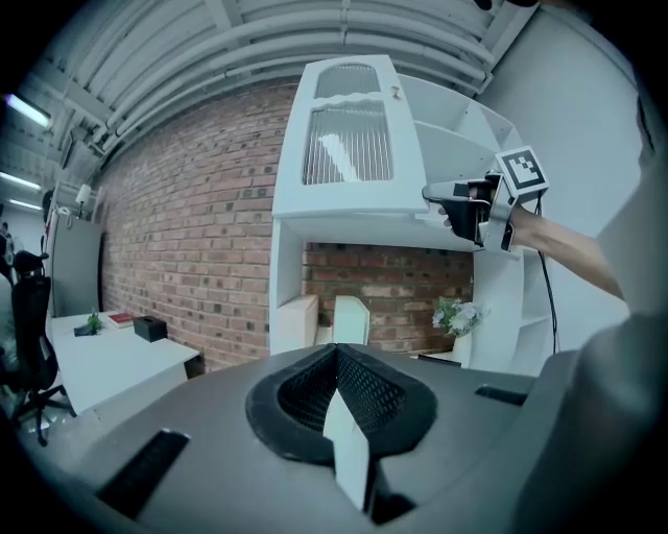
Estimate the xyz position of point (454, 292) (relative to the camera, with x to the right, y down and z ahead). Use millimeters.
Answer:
(533, 120, 607)

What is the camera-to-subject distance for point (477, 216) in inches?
7.90

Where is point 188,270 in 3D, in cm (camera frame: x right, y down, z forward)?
(-72.3, 2.4, 61.1)

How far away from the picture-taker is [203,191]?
62.9cm

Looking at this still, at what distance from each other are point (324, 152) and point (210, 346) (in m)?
0.914

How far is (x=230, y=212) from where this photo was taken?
623mm

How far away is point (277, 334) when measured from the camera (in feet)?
0.957

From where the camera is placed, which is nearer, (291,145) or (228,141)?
(291,145)

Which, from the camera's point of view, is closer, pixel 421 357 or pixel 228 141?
pixel 421 357

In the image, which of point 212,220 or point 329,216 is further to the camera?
point 212,220

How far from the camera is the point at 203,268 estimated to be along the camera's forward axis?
24.10 inches

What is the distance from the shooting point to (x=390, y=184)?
0.932ft

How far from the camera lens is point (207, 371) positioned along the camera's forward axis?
1.928ft

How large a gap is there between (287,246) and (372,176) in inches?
9.79

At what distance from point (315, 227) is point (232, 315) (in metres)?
0.554

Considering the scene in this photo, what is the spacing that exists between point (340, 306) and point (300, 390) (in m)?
0.291

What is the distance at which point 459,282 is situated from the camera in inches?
23.96

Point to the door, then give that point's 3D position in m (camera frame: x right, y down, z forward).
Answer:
(350,137), at (0.035, -0.307, 0.314)
